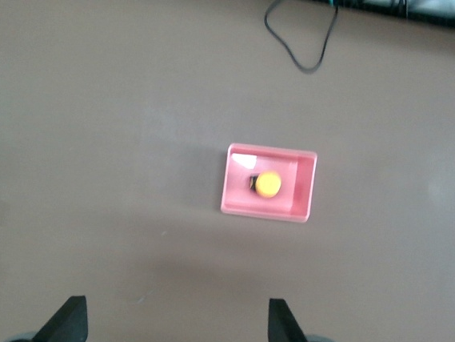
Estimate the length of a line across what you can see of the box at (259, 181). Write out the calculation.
Physical size ≈ 15.5 cm
Endpoints: (224, 177), (312, 188)
Apparent size = √((312 - 224)² + (188 - 177)²) = 89 px
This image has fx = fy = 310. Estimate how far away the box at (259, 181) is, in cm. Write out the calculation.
Distance from the camera = focal length · physical size / apparent size = 310 · 15.5 / 89 = 54.0 cm
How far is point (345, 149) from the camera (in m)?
0.569
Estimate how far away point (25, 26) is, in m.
0.553
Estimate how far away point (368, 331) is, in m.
0.590
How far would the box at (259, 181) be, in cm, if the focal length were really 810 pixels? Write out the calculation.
Distance from the camera = focal length · physical size / apparent size = 810 · 15.5 / 89 = 141.1 cm
